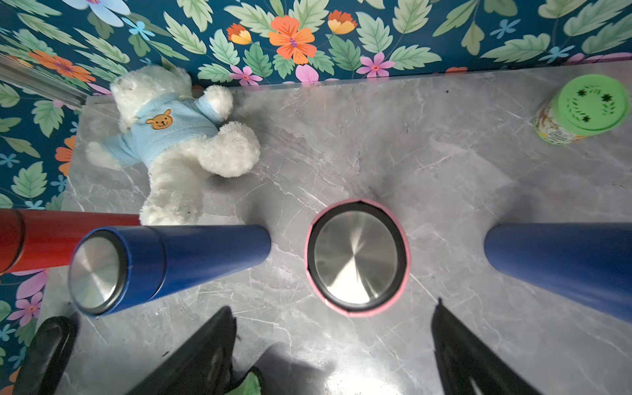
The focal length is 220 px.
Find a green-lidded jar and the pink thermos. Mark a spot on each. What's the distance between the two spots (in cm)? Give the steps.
Green-lidded jar: pixel (588, 106), depth ≈ 26.4 cm
Pink thermos: pixel (357, 257), depth ≈ 12.7 cm
Gap in the image plane ≈ 32.3 cm
Depth gap = 26.4 - 12.7 = 13.7 cm
Straight-line distance = sqrt(gap in the image plane^2 + depth gap^2) = sqrt(32.3^2 + 13.7^2) = 35.1 cm
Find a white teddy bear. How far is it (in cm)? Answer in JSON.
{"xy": [170, 136], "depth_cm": 33.9}
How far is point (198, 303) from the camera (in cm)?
39.1
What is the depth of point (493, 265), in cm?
30.1
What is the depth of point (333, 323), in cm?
33.8
